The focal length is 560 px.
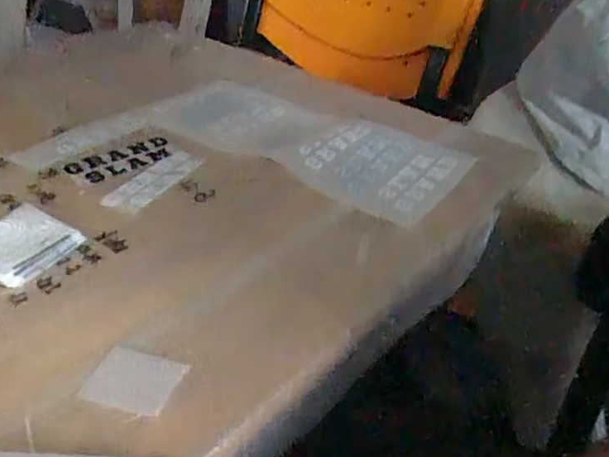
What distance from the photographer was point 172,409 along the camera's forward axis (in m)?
0.266

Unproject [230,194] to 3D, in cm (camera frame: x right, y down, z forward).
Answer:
(-5.6, -2.6, 42.4)

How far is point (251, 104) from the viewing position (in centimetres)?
53.0

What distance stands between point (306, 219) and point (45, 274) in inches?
6.85

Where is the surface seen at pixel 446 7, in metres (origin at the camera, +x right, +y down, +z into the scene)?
(0.262, -0.408, 1.035)

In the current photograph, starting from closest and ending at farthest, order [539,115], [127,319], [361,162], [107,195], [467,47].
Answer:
[127,319], [107,195], [361,162], [539,115], [467,47]

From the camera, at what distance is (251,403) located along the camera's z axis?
27.5cm

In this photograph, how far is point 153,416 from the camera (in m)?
0.264

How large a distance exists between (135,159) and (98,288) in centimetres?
15.0

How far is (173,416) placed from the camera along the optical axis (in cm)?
26.3

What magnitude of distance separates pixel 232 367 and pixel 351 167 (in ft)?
0.711

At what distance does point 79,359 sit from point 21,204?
5.92 inches

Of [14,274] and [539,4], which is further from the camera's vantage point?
[539,4]

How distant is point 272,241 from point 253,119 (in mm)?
163

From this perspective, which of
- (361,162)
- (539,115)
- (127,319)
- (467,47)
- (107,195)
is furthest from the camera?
(467,47)

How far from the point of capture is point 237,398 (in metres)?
0.276

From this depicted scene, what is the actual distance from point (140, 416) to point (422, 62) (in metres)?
0.923

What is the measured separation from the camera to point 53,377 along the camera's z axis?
279 millimetres

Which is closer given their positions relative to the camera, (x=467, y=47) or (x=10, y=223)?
(x=10, y=223)

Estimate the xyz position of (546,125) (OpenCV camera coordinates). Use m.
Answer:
(0.275, -0.117, 0.640)

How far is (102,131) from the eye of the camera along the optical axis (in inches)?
18.70

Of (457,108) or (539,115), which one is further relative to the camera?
(457,108)

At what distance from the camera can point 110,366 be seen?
0.283 m
